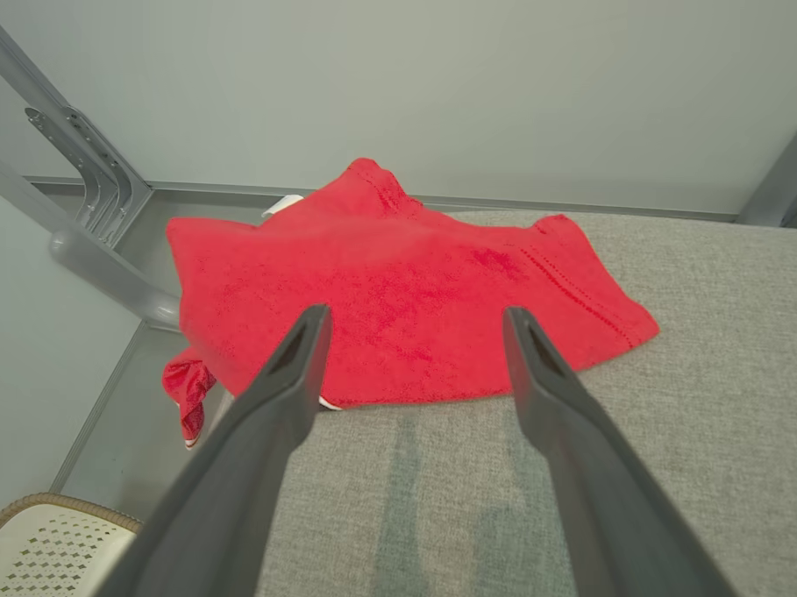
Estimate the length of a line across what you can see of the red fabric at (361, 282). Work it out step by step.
True span ≈ 21.7 cm
Edge pixels: (182, 295), (602, 266)
Span in pixels = √((602 - 182)² + (295 - 266)²) = 421 px
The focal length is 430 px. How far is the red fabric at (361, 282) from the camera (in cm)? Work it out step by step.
Distance from the camera = focal length · true span / span in pixels = 430 · 21.7 / 421 = 22.2 cm
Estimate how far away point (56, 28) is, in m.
0.53
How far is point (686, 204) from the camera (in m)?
0.53
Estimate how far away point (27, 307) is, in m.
0.46
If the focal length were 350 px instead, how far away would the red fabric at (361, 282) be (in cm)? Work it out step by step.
Distance from the camera = focal length · true span / span in pixels = 350 · 21.7 / 421 = 18.0 cm
